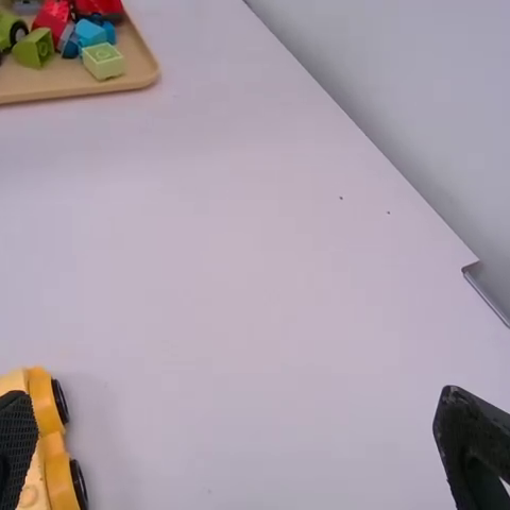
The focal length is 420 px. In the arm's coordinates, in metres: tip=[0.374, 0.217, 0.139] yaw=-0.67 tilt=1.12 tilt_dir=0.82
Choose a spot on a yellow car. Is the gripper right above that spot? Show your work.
Yellow car: at (53, 486)
Where the gripper would land: below the image
Error right in the image ~ -0.067 m
Error up in the image ~ 0.006 m
Image right, in the arm's axes = (cos(yaw), sin(yaw)) = (cos(-0.67), sin(-0.67)) = (0.784, -0.621)
Image up, in the arm's axes = (-sin(yaw), cos(yaw)) = (0.621, 0.784)
Move = error right * image right + error up * image up = -0.067 * (0.784, -0.621) + 0.006 * (0.621, 0.784) = (-0.049, 0.046) m
Goal = tip + move = (0.374, 0.217) + (-0.049, 0.046) = (0.325, 0.263) m
Distance to move = sqrt((-0.049)**2 + 0.046**2) = 0.067 m
Lined up (within 0.02 m)? 0.067 >= 0.02, so no
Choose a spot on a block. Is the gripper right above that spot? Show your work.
Block: at (105, 63)
Where the gripper would land: below the image
Error right in the image ~ -0.114 m
Error up in the image ~ 0.401 m
Image right, in the arm's axes = (cos(yaw), sin(yaw)) = (cos(-0.67), sin(-0.67)) = (0.784, -0.621)
Image up, in the arm's axes = (-sin(yaw), cos(yaw)) = (0.621, 0.784)
Move = error right * image right + error up * image up = -0.114 * (0.784, -0.621) + 0.401 * (0.621, 0.784) = (0.160, 0.385) m
Goal = tip + move = (0.374, 0.217) + (0.160, 0.385) = (0.534, 0.602) m
Distance to move = sqrt(0.160**2 + 0.385**2) = 0.417 m
Lined up (within 0.02 m)? 0.417 >= 0.02, so no
